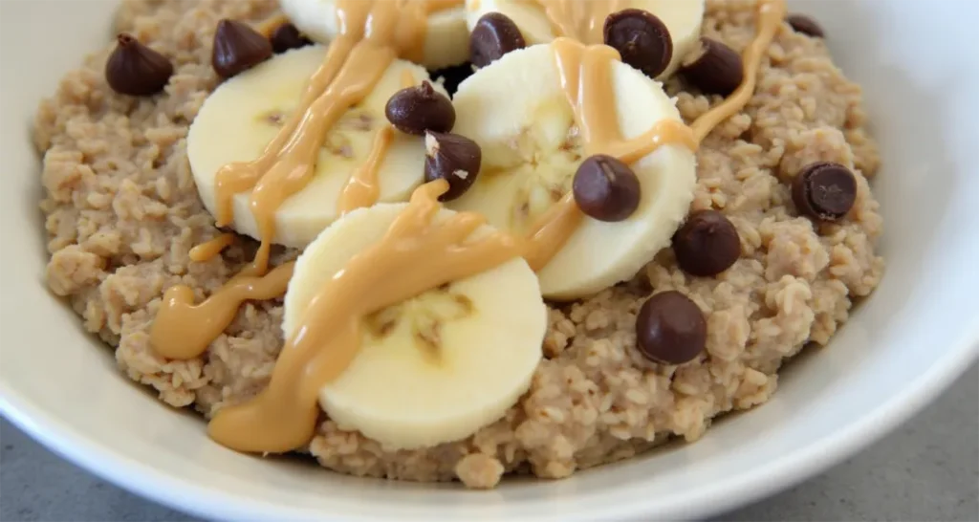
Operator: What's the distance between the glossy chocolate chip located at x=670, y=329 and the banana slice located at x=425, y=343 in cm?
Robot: 3 centimetres
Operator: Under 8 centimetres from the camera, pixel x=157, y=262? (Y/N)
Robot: N
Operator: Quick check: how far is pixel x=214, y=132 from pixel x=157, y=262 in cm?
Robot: 2 centimetres
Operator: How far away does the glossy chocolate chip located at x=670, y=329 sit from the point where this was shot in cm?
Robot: 17 centimetres
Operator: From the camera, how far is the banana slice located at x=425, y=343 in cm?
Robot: 17 centimetres
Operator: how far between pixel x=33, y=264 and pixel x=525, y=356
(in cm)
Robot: 7 centimetres
